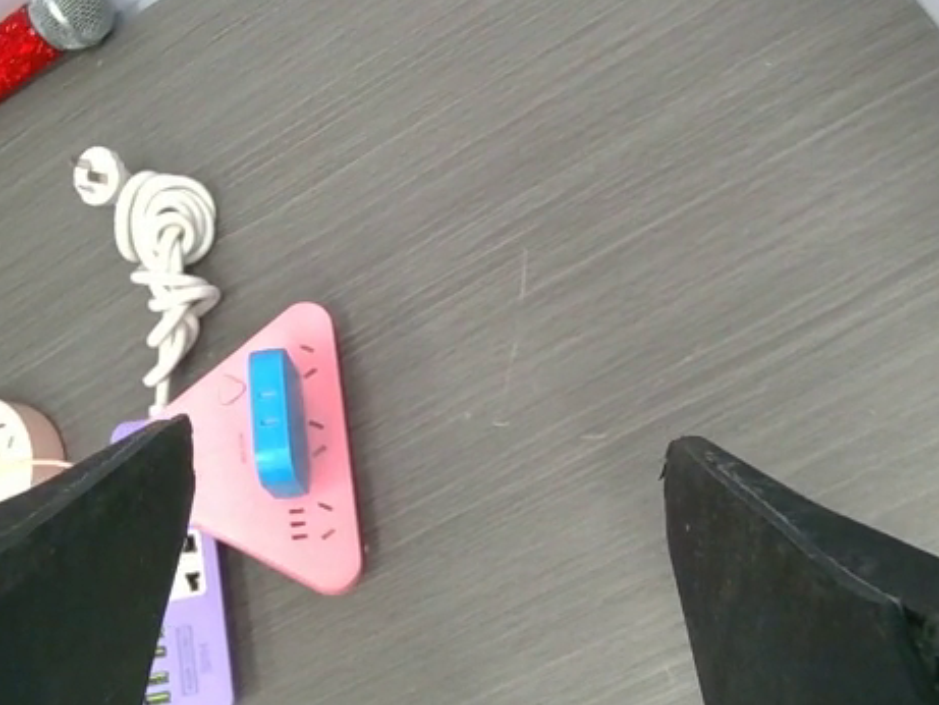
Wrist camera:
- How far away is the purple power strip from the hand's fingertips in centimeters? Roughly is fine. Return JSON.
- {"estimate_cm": 34}
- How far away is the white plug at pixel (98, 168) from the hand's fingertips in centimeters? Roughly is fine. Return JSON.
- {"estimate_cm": 45}
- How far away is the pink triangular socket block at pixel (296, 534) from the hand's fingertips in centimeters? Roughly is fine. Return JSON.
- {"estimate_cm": 30}
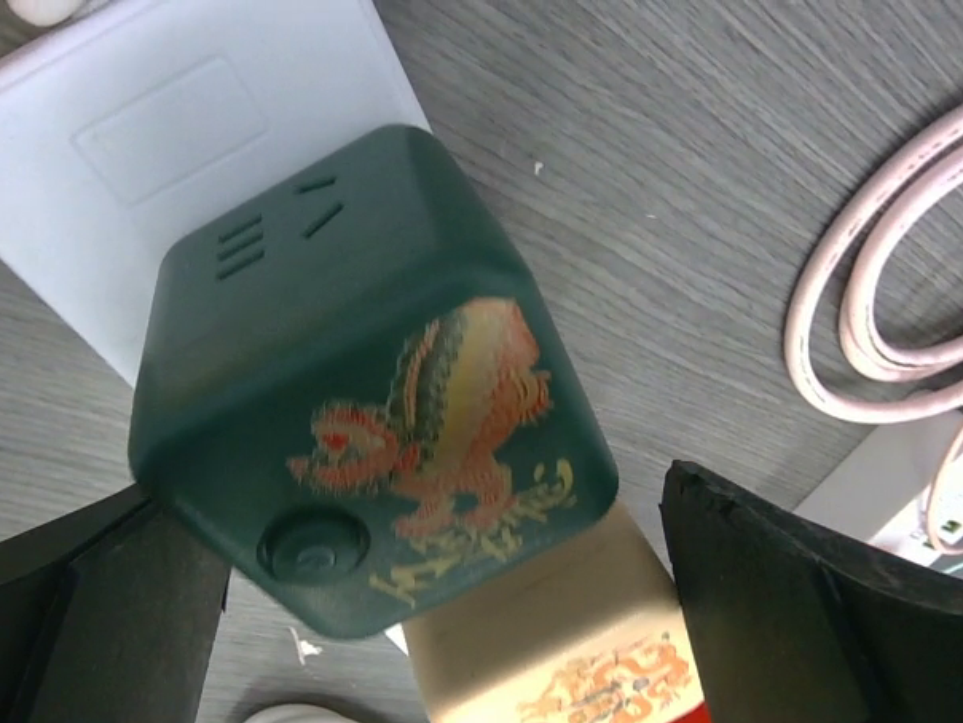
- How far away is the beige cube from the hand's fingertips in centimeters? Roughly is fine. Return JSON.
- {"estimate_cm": 4}
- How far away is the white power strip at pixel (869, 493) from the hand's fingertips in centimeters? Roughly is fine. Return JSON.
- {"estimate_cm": 20}
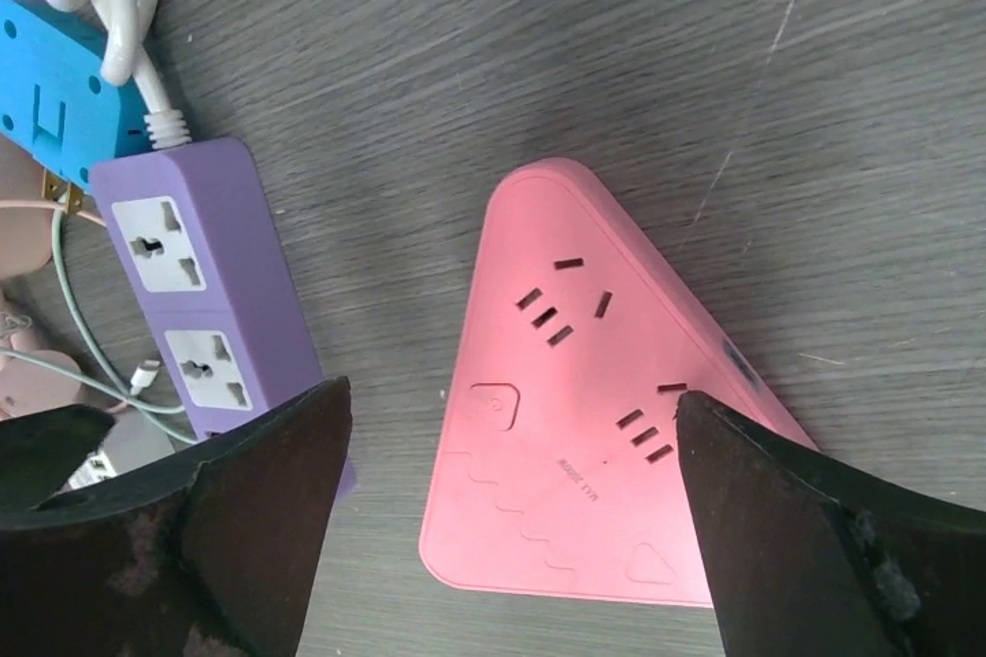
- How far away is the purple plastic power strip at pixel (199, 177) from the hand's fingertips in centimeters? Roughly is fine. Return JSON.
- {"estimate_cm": 13}
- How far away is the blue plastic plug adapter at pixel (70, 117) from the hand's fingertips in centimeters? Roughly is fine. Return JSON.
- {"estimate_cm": 20}
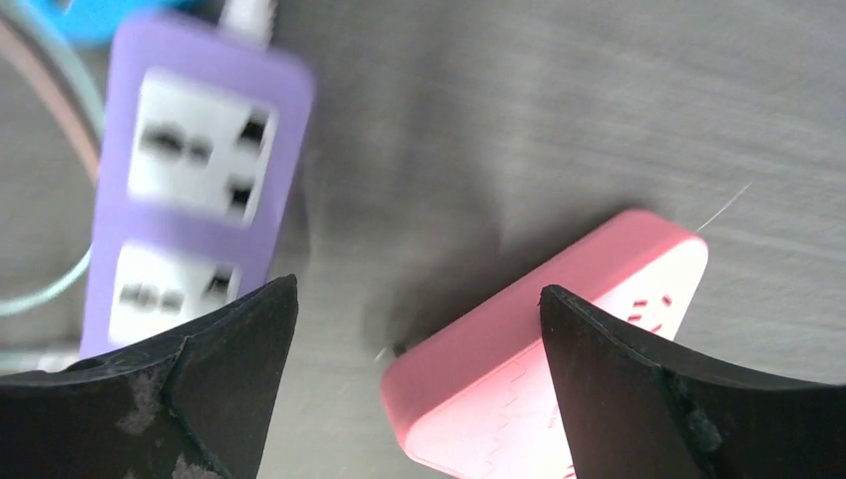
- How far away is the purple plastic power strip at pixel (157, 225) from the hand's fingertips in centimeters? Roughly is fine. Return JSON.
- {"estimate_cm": 8}
